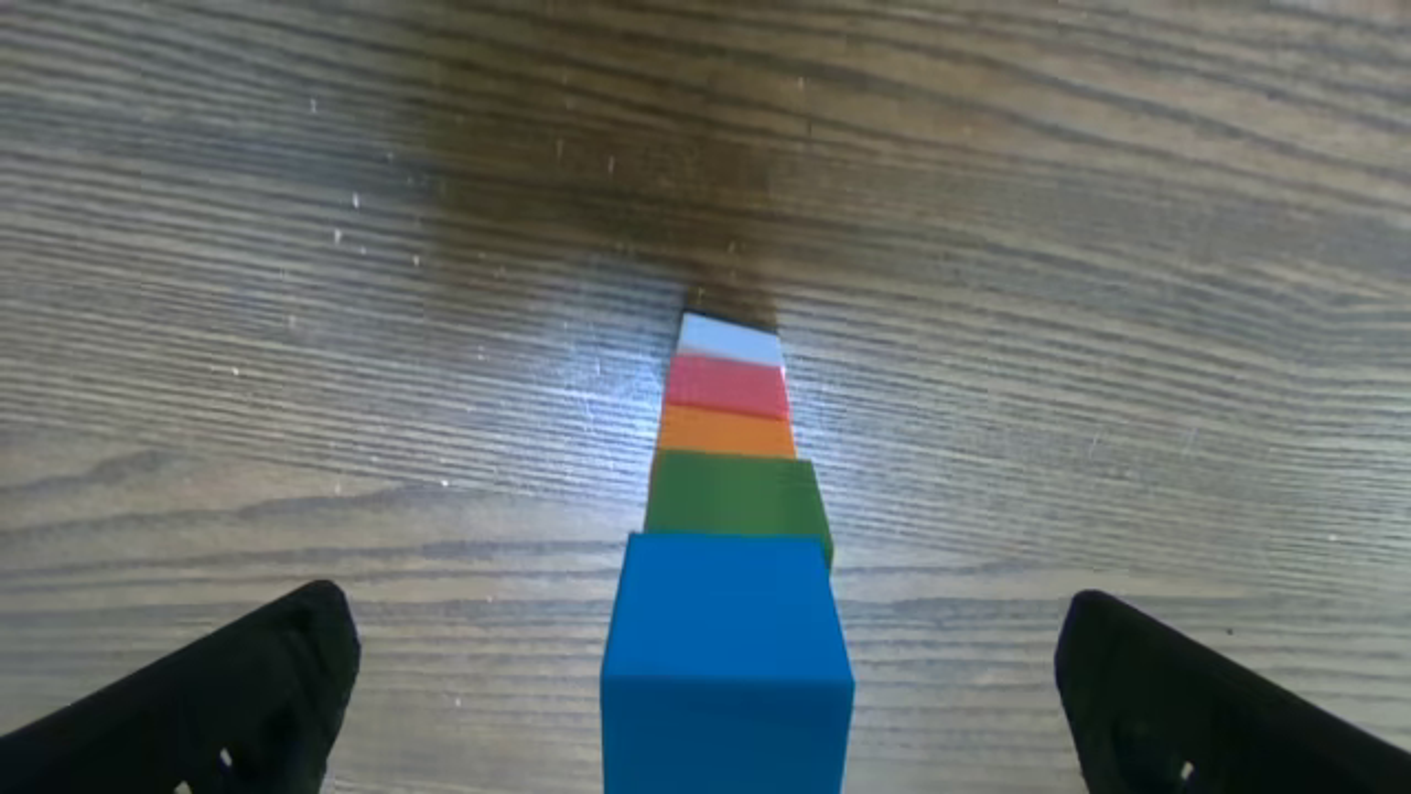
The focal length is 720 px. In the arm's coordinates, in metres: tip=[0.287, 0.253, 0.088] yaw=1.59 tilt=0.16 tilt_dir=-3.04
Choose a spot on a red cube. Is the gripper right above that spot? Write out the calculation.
Red cube: pixel (726, 387)
Spot straight below the gripper: (704, 626)
Error right in the picture ≈ 0.003 m
Error up in the picture ≈ 0.014 m
Picture right, in the arm's axes = (cos(yaw), sin(yaw)) = (cos(1.59), sin(1.59)) = (-0.019, 1.000)
Picture up, in the arm's axes = (-sin(yaw), cos(yaw)) = (-1.000, -0.019)
Move = error right × picture right + error up × picture up = 0.003 × (-0.019, 1.000) + 0.014 × (-1.000, -0.019) = (-0.014, 0.003) m
Target = tip + move = (0.287, 0.253) + (-0.014, 0.003) = (0.273, 0.256) m
Length of the move = √((-0.014)² + 0.003²) = 0.014 m
Lined up (within 0.02 m)? 0.014 < 0.02, so yes
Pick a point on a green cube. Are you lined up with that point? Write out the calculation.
Green cube: pixel (739, 492)
Spot straight below the gripper: (704, 626)
Error right in the picture ≈ 0.005 m
Error up in the picture ≈ 0.011 m
Picture right, in the arm's axes = (cos(yaw), sin(yaw)) = (cos(1.59), sin(1.59)) = (-0.019, 1.000)
Picture up, in the arm's axes = (-sin(yaw), cos(yaw)) = (-1.000, -0.019)
Move = error right × picture right + error up × picture up = 0.005 × (-0.019, 1.000) + 0.011 × (-1.000, -0.019) = (-0.011, 0.005) m
Target = tip + move = (0.287, 0.253) + (-0.011, 0.005) = (0.276, 0.258) m
Length of the move = √((-0.011)² + 0.005²) = 0.012 m
Lined up (within 0.02 m)? 0.012 < 0.02, so yes
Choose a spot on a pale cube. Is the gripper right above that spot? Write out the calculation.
Pale cube: pixel (726, 338)
Spot straight below the gripper: (704, 626)
Error right in the picture ≈ 0.003 m
Error up in the picture ≈ 0.017 m
Picture right, in the arm's axes = (cos(yaw), sin(yaw)) = (cos(1.59), sin(1.59)) = (-0.019, 1.000)
Picture up, in the arm's axes = (-sin(yaw), cos(yaw)) = (-1.000, -0.019)
Move = error right × picture right + error up × picture up = 0.003 × (-0.019, 1.000) + 0.017 × (-1.000, -0.019) = (-0.017, 0.003) m
Target = tip + move = (0.287, 0.253) + (-0.017, 0.003) = (0.270, 0.256) m
Length of the move = √((-0.017)² + 0.003²) = 0.017 m
Lined up (within 0.02 m)? 0.017 < 0.02, so yes
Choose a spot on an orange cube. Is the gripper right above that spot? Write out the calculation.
Orange cube: pixel (726, 433)
Spot straight below the gripper: (704, 626)
Error right in the picture ≈ 0.003 m
Error up in the picture ≈ 0.013 m
Picture right, in the arm's axes = (cos(yaw), sin(yaw)) = (cos(1.59), sin(1.59)) = (-0.019, 1.000)
Picture up, in the arm's axes = (-sin(yaw), cos(yaw)) = (-1.000, -0.019)
Move = error right × picture right + error up × picture up = 0.003 × (-0.019, 1.000) + 0.013 × (-1.000, -0.019) = (-0.013, 0.003) m
Target = tip + move = (0.287, 0.253) + (-0.013, 0.003) = (0.274, 0.256) m
Length of the move = √((-0.013)² + 0.003²) = 0.013 m
Lined up (within 0.02 m)? 0.013 < 0.02, so yes
